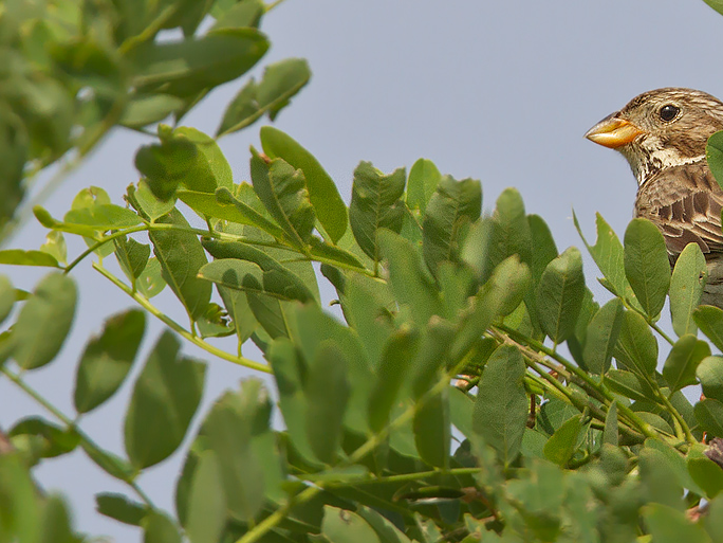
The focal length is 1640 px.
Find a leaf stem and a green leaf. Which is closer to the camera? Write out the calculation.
Leaf stem: pixel (178, 326), depth ≈ 44.2 cm
Green leaf: pixel (162, 403), depth ≈ 37.5 cm
Compare the depths: 37.5 < 44.2
Answer: green leaf
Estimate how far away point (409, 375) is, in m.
0.383
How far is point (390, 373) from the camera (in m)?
0.378
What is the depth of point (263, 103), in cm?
38.5
